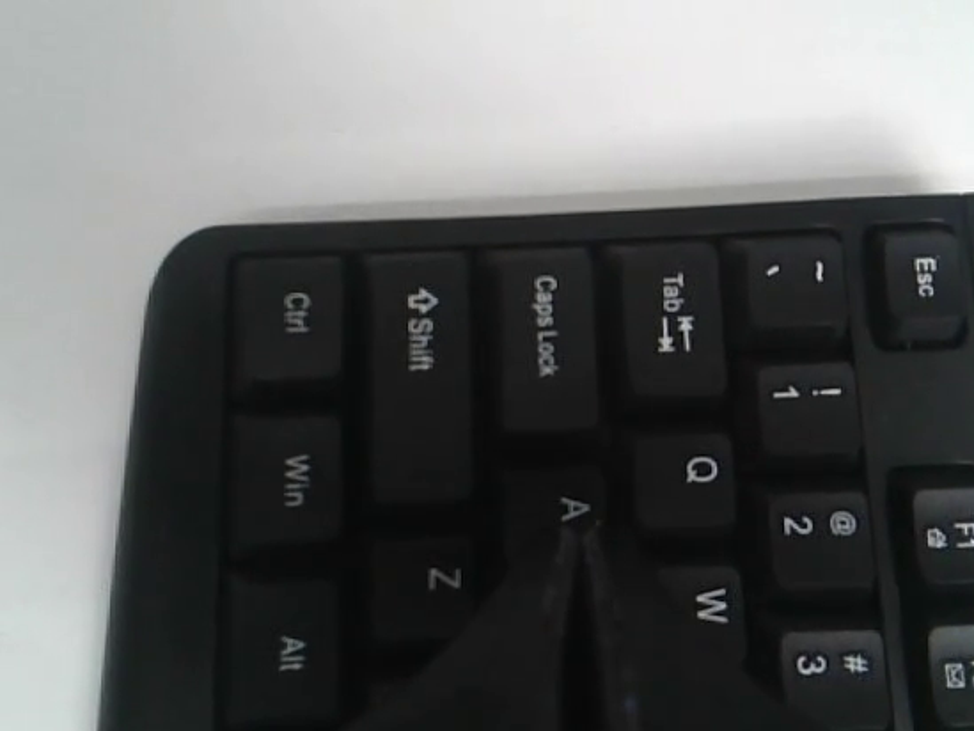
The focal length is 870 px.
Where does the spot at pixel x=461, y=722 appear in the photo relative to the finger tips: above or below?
below

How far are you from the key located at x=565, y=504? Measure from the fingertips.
18 mm

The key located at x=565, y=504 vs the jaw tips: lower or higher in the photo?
higher

